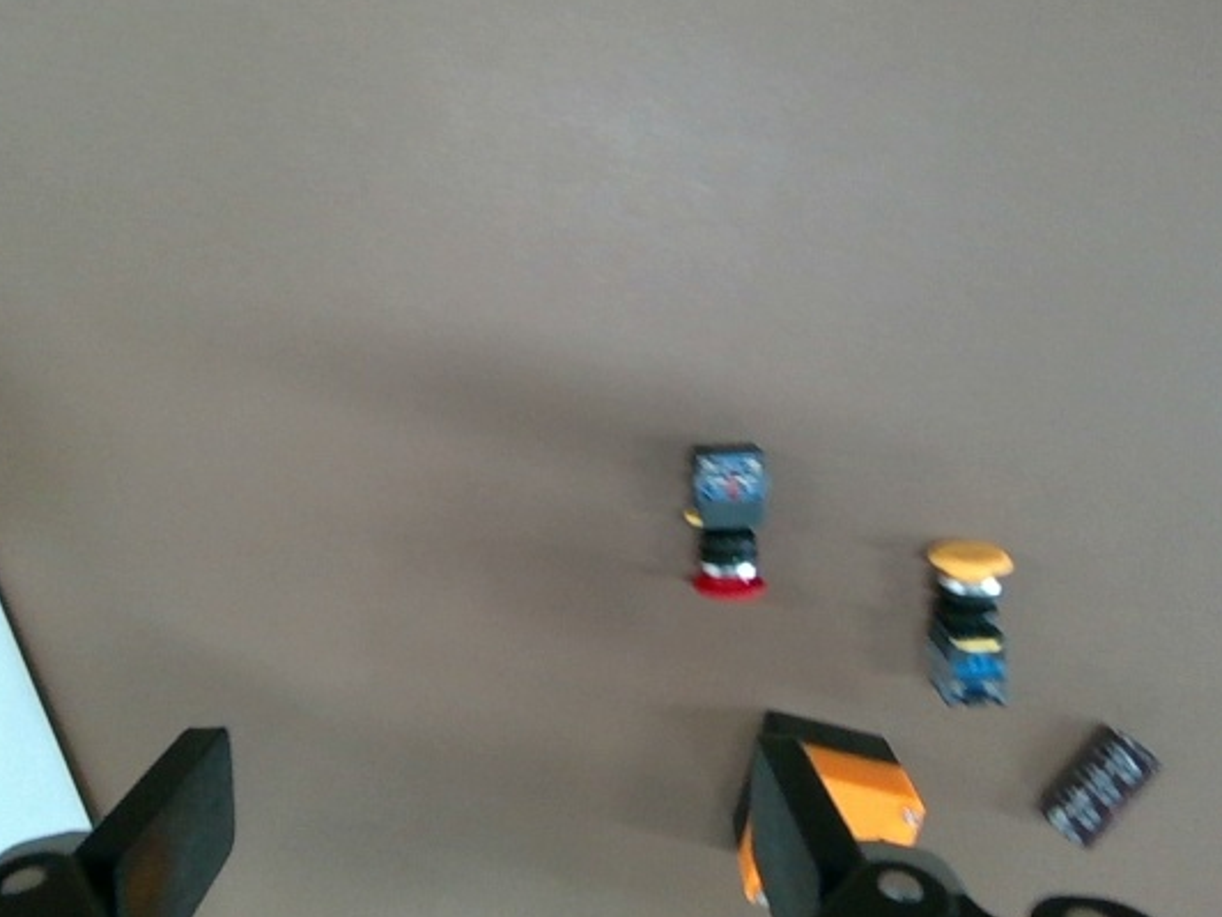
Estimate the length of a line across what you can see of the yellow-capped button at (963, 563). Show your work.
Real span ≈ 3.8 cm
Endpoints: (931, 563), (1011, 563)
Span in the image = 1011 - 931 = 80 px
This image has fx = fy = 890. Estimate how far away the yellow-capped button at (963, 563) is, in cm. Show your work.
Depth = focal length * real span / span in the image = 890 * 3.8 / 80 = 42.3 cm
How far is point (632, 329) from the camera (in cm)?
46.5
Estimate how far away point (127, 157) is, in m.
0.466
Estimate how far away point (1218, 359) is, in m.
0.446
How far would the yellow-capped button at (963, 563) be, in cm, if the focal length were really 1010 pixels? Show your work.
Depth = focal length * real span / span in the image = 1010 * 3.8 / 80 = 48.0 cm
